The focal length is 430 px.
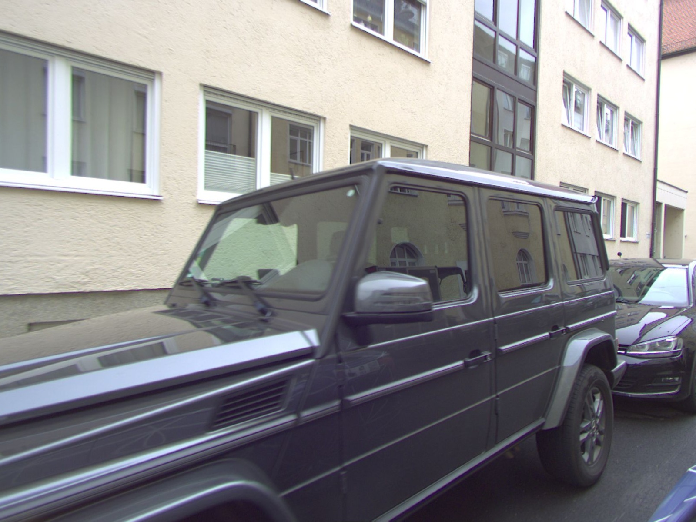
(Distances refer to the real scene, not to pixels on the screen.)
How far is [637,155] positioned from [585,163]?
169 inches

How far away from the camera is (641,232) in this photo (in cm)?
1510

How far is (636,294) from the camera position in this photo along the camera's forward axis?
5921 mm

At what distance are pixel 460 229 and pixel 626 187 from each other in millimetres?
14542

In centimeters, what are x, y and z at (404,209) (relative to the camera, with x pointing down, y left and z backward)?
(-18, -20, -152)

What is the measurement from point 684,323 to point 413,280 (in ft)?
10.4

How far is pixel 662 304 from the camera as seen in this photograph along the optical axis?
14.5 feet

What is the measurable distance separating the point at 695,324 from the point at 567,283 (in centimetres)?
249

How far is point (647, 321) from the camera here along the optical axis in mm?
4177

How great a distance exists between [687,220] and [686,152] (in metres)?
6.94

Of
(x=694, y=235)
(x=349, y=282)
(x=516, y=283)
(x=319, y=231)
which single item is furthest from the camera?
(x=694, y=235)

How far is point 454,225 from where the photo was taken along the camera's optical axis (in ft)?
7.49

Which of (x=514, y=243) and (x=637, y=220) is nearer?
(x=514, y=243)

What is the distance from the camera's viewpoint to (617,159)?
13.4 metres

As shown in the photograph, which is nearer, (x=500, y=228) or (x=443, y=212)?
(x=500, y=228)

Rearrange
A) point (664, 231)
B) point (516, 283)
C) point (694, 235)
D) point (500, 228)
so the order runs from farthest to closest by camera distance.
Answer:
point (694, 235) → point (664, 231) → point (516, 283) → point (500, 228)

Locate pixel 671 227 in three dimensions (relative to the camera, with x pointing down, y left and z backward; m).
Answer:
(-1.47, -14.83, -19.51)

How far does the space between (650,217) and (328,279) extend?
55.1 ft

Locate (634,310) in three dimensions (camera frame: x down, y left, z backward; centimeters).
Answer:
(50, -300, -449)

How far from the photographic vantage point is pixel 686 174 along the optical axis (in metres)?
23.5

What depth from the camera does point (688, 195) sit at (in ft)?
61.8

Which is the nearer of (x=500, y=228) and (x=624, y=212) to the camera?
(x=500, y=228)

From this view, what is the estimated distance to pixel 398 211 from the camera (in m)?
1.67
